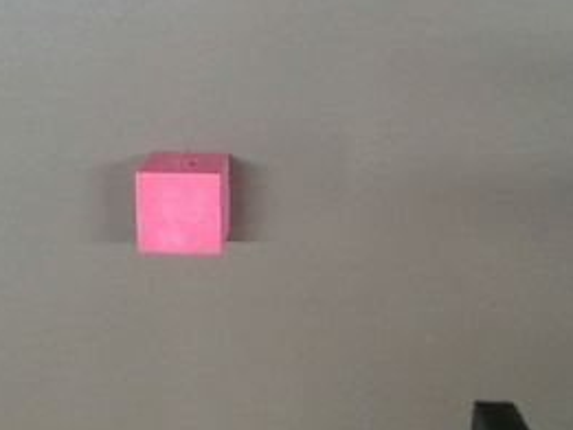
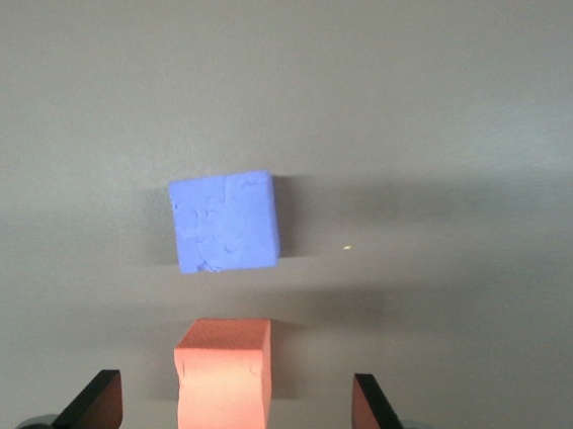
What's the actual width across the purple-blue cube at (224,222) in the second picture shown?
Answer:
about 2.5 inches
